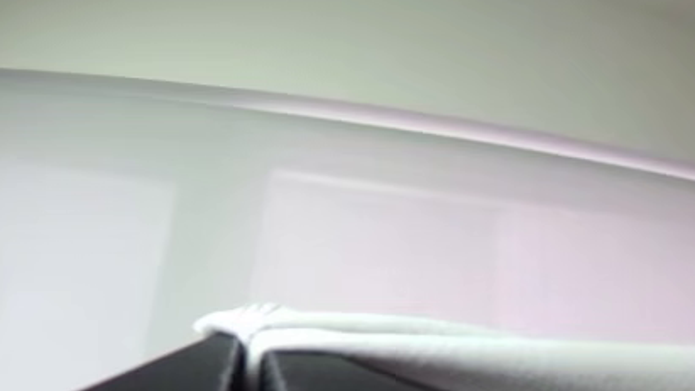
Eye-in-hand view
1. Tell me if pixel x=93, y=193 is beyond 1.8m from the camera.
no
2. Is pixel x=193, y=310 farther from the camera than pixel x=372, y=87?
no
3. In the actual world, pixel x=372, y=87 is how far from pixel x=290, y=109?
approx. 0.125m
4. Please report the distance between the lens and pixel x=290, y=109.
approx. 0.822m
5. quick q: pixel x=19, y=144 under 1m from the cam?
yes
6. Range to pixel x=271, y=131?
approx. 0.808m
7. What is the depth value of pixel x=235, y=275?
approx. 0.731m
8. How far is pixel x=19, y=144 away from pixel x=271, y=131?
approx. 0.378m
